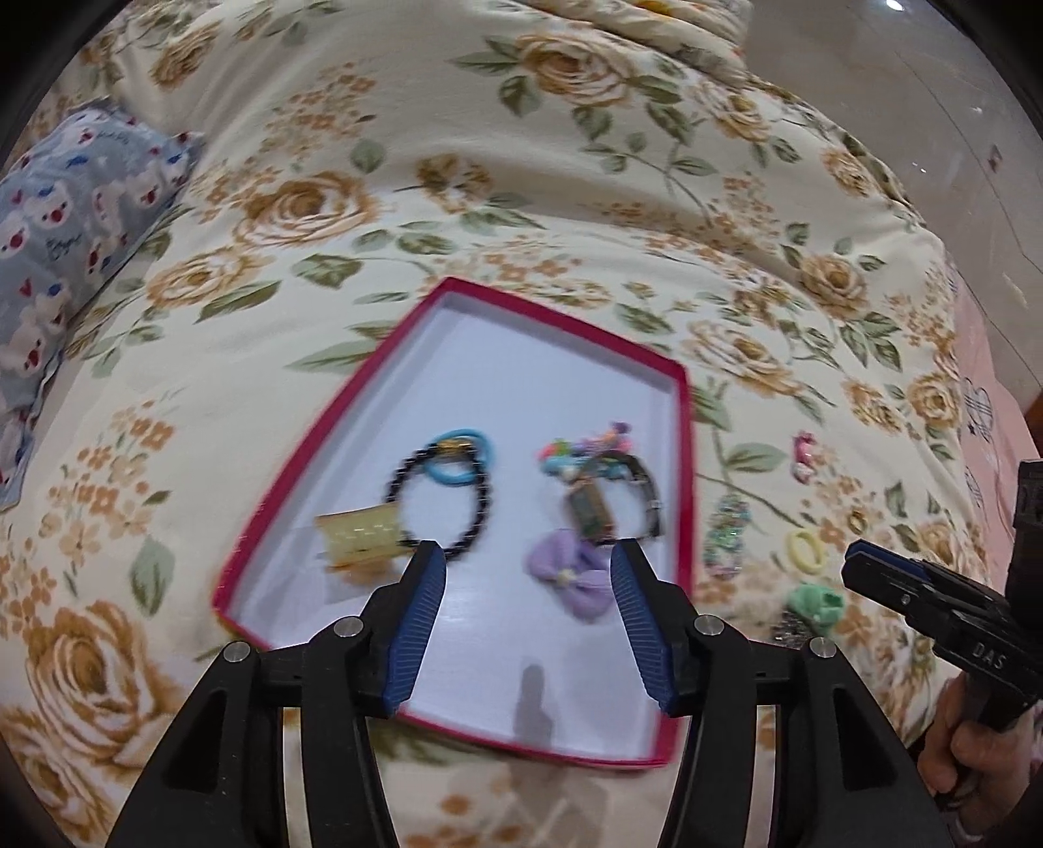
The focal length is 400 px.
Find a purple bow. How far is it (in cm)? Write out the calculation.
Pixel: (562, 560)
Edges: (541, 539), (611, 605)
Apparent size = √((611 - 541)² + (605 - 539)²) = 96 px
Real size ≈ 4.9 cm
Distance from the camera = focal length × real size / apparent size = 400 × 4.9 / 96 = 20.4 cm
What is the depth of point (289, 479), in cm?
17.4
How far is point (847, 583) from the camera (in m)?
0.144
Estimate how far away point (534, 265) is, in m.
0.407
